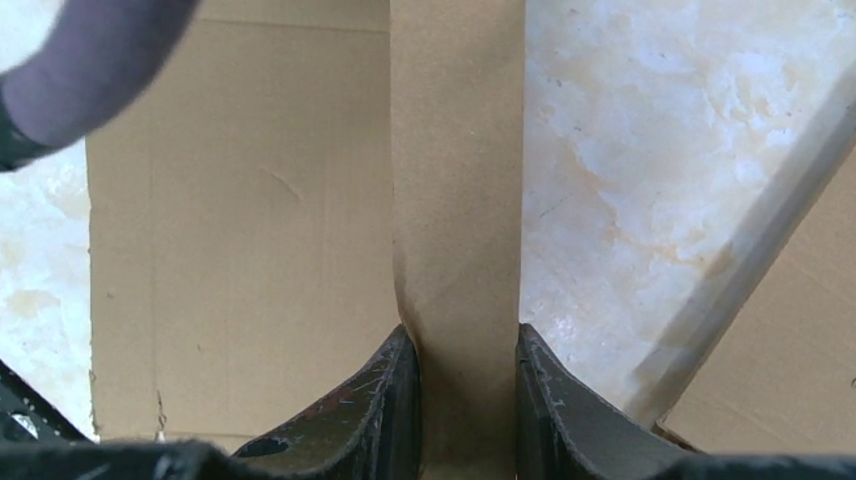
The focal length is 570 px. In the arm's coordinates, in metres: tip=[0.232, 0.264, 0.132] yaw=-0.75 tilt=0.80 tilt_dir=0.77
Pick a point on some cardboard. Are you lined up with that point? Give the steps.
Cardboard: at (457, 1)
Where the gripper would land if lowered straight down: (468, 335)
Gap right in the image ≈ -0.004 m
Gap up in the image ≈ 0.076 m
Image right, in the arm's axes = (cos(yaw), sin(yaw)) = (cos(-0.75), sin(-0.75)) = (0.732, -0.682)
Image up, in the arm's axes = (-sin(yaw), cos(yaw)) = (0.682, 0.732)
Move = gap right * image right + gap up * image up = -0.004 * (0.732, -0.682) + 0.076 * (0.682, 0.732) = (0.049, 0.058) m
Target = tip + move = (0.232, 0.264) + (0.049, 0.058) = (0.281, 0.322) m
Length of the move = sqrt(0.049^2 + 0.058^2) = 0.076 m
Lined up (within 0.02 m)? 0.076 >= 0.02, so no
